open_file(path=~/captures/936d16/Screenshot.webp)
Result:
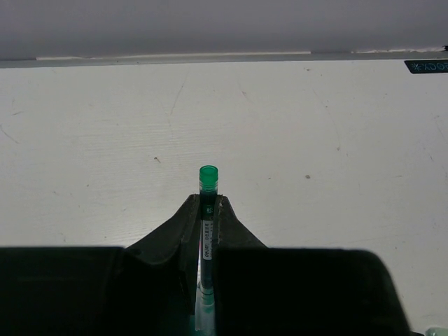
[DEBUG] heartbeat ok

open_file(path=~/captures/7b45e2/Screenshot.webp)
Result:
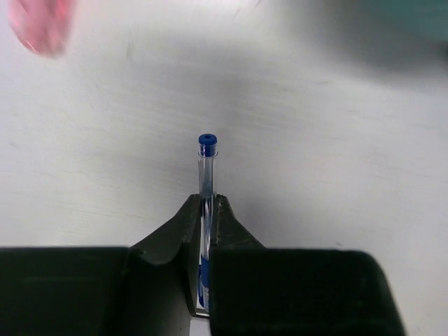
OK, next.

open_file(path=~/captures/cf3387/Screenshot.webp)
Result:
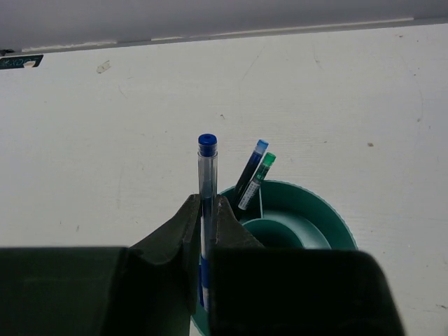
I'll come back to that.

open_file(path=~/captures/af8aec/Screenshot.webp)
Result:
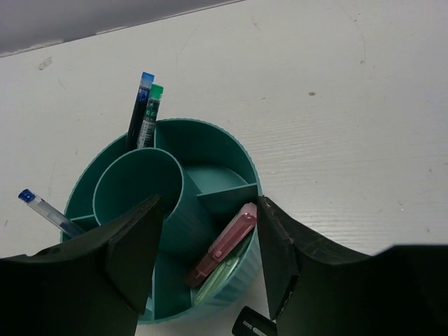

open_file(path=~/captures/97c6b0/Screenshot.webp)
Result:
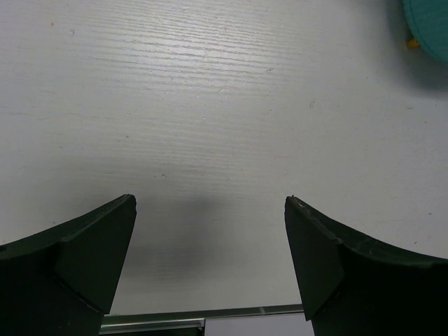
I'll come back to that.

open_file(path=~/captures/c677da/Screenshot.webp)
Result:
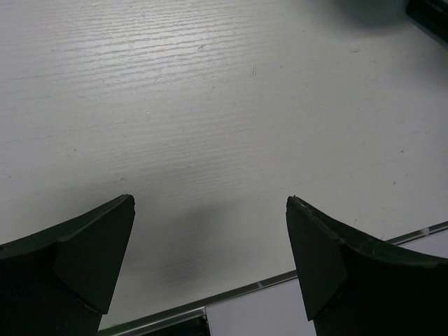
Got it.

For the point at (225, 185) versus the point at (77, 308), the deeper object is the point at (225, 185).
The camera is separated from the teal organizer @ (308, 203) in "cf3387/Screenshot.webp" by 0.26 metres.
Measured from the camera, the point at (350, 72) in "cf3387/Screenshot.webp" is 0.41 metres away.
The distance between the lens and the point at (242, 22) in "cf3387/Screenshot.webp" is 0.50 metres.
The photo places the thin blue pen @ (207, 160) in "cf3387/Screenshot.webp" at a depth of 0.13 metres.
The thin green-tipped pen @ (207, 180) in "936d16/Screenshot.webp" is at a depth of 0.15 metres.
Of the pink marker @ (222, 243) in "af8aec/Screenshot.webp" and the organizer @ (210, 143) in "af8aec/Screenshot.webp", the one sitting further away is the organizer.
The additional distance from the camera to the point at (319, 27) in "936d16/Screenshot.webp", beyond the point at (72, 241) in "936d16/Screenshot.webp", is 0.17 metres.
